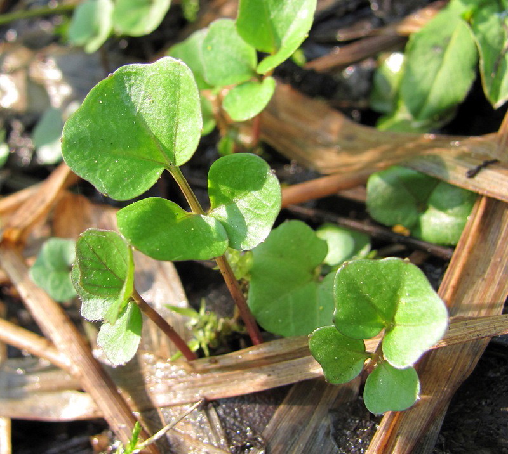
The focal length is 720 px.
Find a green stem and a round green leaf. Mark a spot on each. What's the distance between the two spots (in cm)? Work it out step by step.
Green stem: at (221, 262), depth ≈ 8.9 cm
Round green leaf: at (134, 128), depth ≈ 8.4 cm
Offset across the image ≈ 1.9 cm
Depth offset = 8.9 - 8.4 = 0.5 cm
Total distance = √(offset across the image² + depth offset²) = √(1.9² + 0.5²) = 2.0 cm
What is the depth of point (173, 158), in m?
0.085
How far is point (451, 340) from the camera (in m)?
0.087
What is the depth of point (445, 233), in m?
0.103
